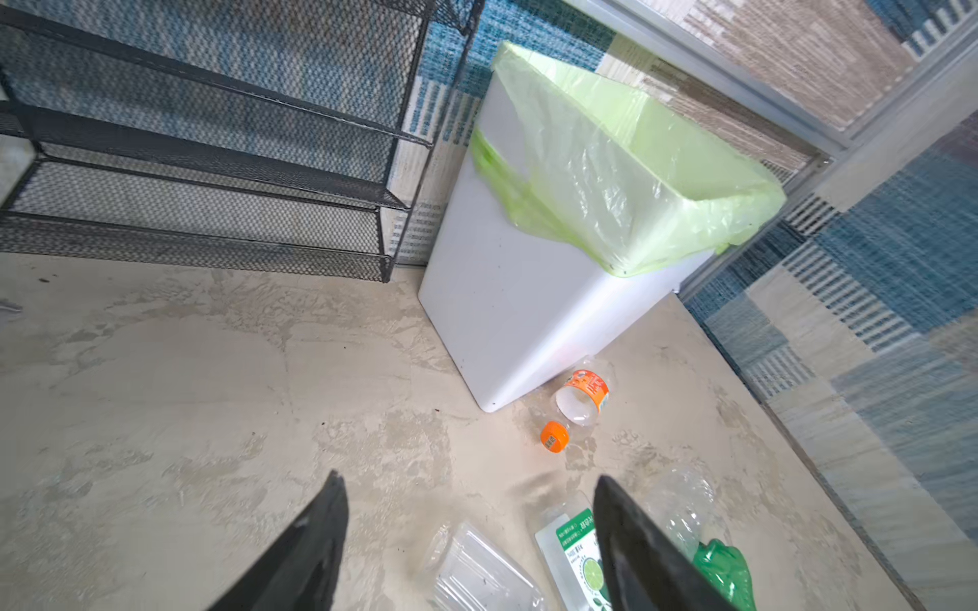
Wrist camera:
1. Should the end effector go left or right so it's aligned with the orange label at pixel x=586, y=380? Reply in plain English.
For alignment with the orange label at pixel x=586, y=380, the direction of travel is right.
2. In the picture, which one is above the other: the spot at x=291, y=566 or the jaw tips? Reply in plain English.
In the picture, the jaw tips are above the spot at x=291, y=566.
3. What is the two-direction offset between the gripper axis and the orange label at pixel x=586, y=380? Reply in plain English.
The in-plane displacement from the gripper axis to the orange label at pixel x=586, y=380 amounts to 16.0 cm to the right and 21.3 cm down.
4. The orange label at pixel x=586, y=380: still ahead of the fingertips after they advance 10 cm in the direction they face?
Yes.
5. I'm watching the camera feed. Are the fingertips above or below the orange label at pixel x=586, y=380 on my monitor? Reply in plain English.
The fingertips appear below the orange label at pixel x=586, y=380 in the image.
